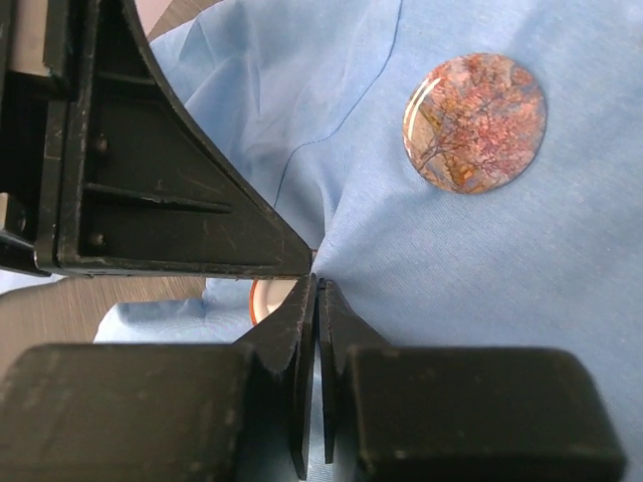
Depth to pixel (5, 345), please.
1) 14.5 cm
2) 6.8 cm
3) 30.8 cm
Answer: 3
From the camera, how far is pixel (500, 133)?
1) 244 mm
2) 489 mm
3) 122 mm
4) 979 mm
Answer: 3
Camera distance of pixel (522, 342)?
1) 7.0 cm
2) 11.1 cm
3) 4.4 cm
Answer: 2
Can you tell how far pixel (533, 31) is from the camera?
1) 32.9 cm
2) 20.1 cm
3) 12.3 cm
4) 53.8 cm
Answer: 3
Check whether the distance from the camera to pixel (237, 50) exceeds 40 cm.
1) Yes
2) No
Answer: 2
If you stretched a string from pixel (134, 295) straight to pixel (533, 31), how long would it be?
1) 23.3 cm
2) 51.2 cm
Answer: 1
